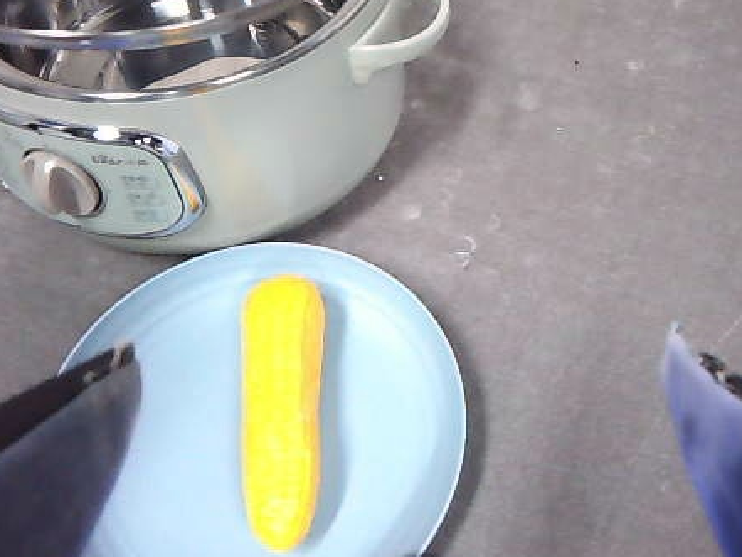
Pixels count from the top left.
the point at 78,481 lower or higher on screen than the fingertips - lower
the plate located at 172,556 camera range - 333 mm
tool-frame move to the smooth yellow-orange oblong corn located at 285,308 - left: 60 mm, down: 103 mm, forward: 214 mm
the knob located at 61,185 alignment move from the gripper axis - left: 162 mm, down: 43 mm
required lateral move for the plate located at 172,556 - left
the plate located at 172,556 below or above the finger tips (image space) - below
